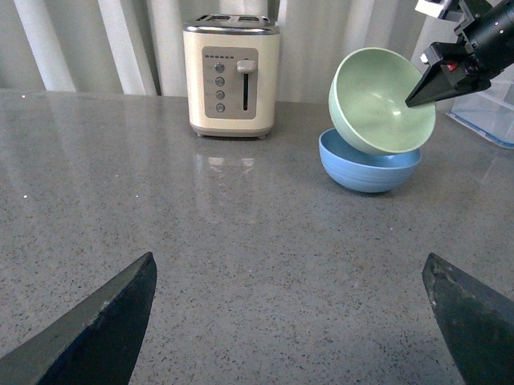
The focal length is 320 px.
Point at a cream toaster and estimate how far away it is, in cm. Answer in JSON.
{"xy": [230, 50], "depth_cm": 47.3}
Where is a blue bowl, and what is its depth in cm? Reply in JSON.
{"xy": [361, 172], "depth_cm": 38.4}
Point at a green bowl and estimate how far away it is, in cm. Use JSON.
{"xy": [373, 82], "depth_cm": 44.4}
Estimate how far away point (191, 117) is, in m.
0.55
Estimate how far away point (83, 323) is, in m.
0.07
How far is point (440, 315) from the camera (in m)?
0.09
